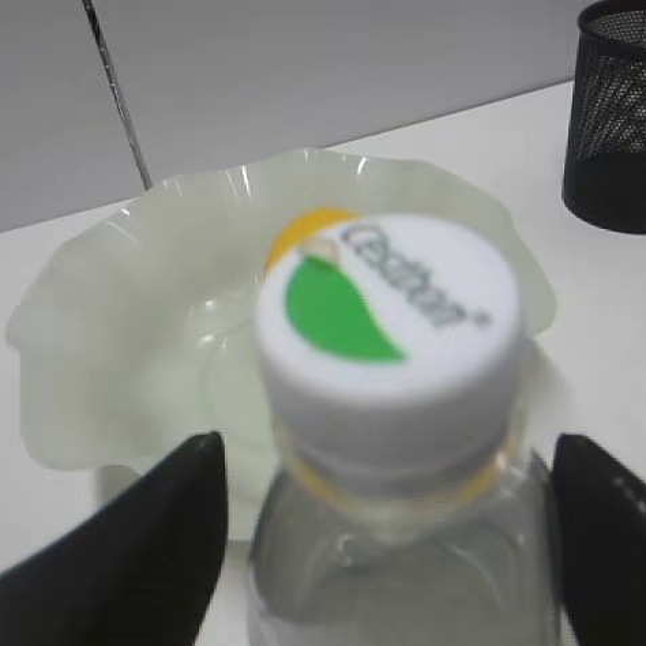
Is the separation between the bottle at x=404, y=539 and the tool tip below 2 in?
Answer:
yes
